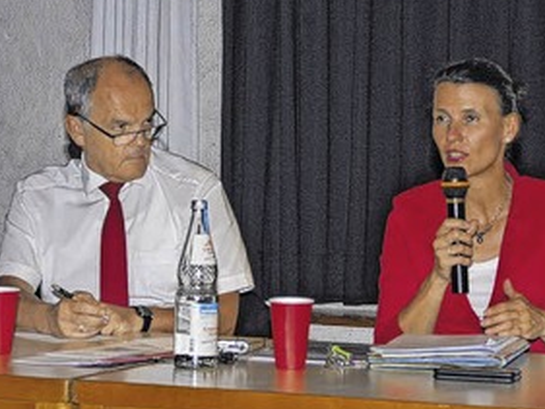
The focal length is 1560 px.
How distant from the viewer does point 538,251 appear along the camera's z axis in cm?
331

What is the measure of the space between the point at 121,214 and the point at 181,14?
1.30 metres

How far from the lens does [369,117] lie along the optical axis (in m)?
4.57

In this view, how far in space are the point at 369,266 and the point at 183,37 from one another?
3.04ft

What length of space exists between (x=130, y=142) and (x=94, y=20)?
4.55 ft

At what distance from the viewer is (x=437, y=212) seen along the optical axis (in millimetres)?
3430

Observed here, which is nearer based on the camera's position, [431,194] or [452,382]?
[452,382]

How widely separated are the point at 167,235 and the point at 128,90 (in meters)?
0.35

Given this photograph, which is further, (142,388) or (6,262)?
(6,262)

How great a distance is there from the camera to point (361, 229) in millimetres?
4559

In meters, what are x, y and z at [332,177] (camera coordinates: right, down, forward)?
(0.18, -0.08, 4.61)

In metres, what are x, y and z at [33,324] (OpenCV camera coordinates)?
(-0.52, 0.26, 3.42)

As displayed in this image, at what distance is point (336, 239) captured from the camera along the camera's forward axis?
4.60 metres

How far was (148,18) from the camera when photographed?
484 cm

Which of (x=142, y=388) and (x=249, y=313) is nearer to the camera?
(x=142, y=388)

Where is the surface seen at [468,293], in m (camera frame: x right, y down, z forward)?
(0.42, 0.19, 3.34)

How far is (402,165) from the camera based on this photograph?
14.8ft

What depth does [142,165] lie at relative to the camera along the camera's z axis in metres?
3.69

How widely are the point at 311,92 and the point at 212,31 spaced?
43 cm

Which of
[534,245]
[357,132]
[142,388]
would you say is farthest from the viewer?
[357,132]

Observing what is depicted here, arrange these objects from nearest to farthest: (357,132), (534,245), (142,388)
(142,388) → (534,245) → (357,132)

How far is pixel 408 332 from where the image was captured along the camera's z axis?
127 inches

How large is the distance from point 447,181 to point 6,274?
1.19m
